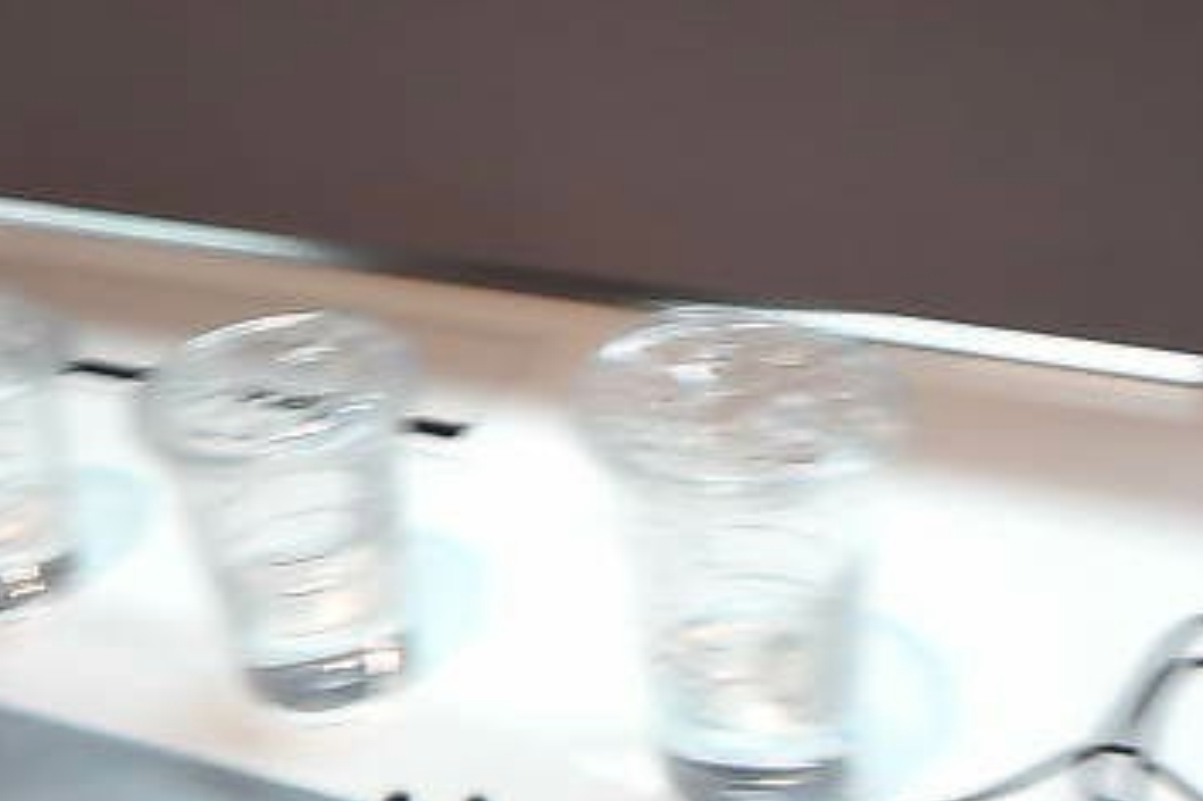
the cup at [277, 410] width estimate: 7.2 centimeters
camera range to the cup at [277, 410]: 50.9 centimeters
real length of the cup at [277, 410]: 13.5 centimeters
